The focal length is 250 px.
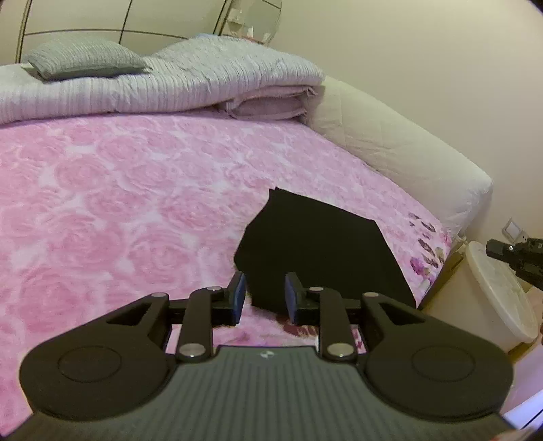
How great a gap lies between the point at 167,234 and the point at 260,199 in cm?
21.6

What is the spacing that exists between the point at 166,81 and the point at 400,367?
86.6 centimetres

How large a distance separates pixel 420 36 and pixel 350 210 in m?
0.973

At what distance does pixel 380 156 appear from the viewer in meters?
0.949

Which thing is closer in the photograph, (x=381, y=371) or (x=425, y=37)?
(x=381, y=371)

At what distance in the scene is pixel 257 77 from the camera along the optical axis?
0.857 meters

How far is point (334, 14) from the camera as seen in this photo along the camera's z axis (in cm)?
109.0

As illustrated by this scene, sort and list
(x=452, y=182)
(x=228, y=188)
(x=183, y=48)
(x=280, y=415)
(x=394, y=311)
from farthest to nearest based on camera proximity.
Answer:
(x=183, y=48)
(x=452, y=182)
(x=228, y=188)
(x=394, y=311)
(x=280, y=415)

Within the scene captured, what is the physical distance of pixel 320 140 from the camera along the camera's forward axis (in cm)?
103.1

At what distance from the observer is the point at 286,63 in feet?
3.043

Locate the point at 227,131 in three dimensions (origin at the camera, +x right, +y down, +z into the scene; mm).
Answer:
(-130, -264, 766)

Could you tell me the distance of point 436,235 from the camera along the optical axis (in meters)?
0.669

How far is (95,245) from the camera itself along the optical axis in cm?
27.9

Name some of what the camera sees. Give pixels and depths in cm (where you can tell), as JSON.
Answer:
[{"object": "pink rose blanket", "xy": [119, 210], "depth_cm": 34.6}, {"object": "pale bin", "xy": [499, 292]}]

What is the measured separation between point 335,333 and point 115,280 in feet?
0.924

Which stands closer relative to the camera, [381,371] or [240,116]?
[381,371]

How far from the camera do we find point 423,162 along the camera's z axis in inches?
32.87

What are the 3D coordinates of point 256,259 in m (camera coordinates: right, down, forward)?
(-0.016, 0.058, 0.323)
